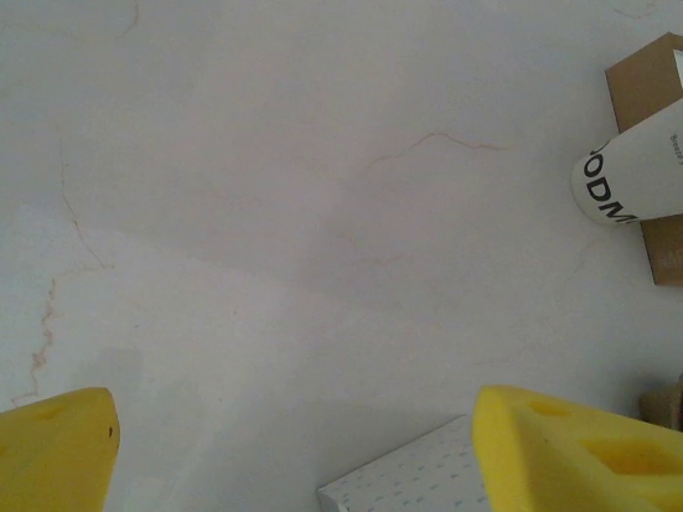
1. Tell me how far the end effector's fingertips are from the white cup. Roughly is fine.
I'd put it at 36 cm.
